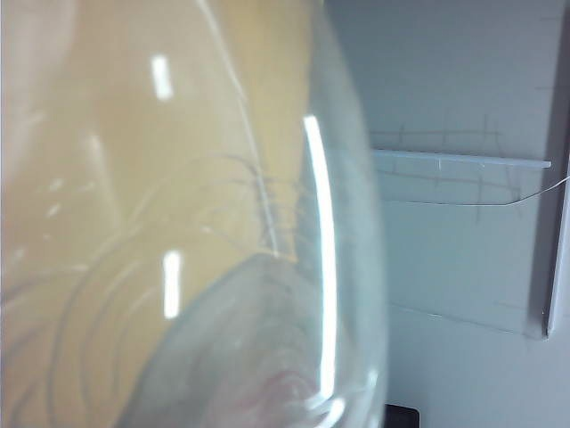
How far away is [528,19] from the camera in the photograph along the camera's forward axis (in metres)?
1.485

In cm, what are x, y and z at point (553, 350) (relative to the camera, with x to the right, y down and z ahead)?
(94.2, 49.4, 145.2)

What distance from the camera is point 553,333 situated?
1454 mm

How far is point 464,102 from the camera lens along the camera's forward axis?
5.182 ft

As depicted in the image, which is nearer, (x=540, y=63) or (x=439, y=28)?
(x=540, y=63)

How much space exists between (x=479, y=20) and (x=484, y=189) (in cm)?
64.4

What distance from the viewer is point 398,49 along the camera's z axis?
1660mm

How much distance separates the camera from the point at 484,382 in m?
1.534

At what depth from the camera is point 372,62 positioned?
66.67 inches

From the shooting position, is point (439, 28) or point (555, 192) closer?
point (555, 192)

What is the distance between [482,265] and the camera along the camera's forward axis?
1.547m

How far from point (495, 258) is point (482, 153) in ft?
1.306

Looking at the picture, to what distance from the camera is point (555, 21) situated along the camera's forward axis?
1447 millimetres

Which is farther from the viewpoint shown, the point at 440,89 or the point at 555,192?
the point at 440,89

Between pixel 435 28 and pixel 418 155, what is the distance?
0.505 metres

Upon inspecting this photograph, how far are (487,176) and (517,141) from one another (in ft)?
0.520

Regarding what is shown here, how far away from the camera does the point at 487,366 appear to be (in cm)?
153.2

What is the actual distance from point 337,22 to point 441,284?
1.173m

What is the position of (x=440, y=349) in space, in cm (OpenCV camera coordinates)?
(58.7, 53.6, 159.1)

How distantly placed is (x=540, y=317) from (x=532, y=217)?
1.195 ft

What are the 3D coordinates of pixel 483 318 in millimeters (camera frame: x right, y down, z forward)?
(730, 401, 1540)
